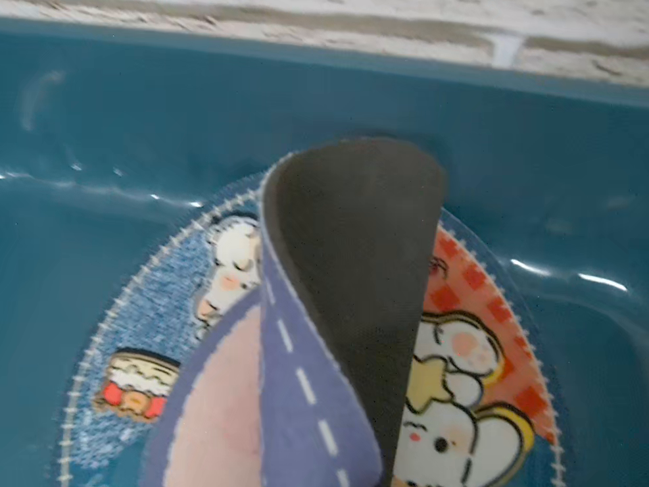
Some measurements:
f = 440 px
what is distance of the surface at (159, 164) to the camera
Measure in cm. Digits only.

19.0

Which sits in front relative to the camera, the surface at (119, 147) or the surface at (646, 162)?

surface at (646, 162)

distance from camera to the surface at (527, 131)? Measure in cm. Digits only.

14.9

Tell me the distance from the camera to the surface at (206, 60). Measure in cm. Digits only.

15.3

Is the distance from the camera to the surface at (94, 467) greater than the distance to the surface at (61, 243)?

No

